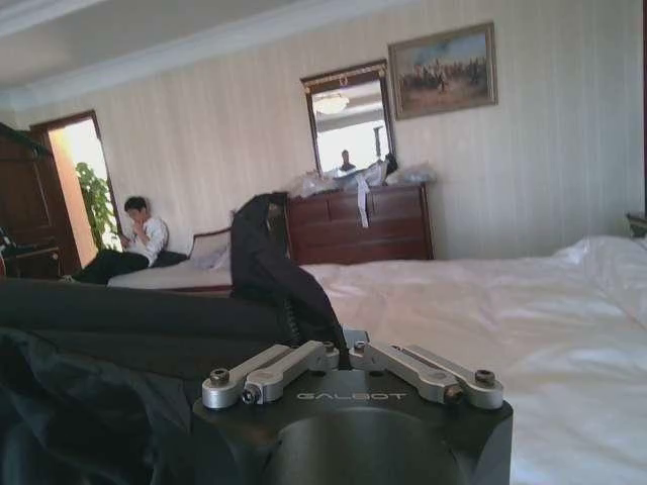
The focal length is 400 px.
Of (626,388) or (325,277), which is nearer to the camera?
(626,388)

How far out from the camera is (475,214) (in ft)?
10.914

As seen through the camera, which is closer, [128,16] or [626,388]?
[626,388]

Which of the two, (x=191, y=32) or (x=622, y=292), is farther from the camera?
(x=191, y=32)

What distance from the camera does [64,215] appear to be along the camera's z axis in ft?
15.130

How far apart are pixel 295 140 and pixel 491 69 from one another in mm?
1714

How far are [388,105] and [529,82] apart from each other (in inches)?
42.54

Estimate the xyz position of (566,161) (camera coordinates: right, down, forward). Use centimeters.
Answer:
(192.9, -65.6, 306.4)

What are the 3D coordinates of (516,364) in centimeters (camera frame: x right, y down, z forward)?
(36.3, 22.1, 72.7)

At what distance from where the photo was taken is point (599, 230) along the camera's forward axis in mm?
3070

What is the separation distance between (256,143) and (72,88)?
2.216m

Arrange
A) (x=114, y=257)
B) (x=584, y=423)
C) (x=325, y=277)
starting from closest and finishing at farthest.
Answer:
(x=584, y=423)
(x=325, y=277)
(x=114, y=257)

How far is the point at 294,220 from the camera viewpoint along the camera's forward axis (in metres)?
3.297

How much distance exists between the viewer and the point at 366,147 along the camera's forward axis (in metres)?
3.428

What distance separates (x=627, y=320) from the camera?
0.841 metres

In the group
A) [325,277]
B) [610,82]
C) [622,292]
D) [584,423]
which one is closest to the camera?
[584,423]

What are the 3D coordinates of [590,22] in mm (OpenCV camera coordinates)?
(1968, -1615, 2850)

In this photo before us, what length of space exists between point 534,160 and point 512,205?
38.9cm

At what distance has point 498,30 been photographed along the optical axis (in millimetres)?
3022

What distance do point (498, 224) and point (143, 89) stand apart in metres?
3.625

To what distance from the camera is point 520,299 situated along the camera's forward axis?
3.457 feet

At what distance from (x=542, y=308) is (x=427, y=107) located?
265.5 centimetres

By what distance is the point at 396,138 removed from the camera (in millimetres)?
3386
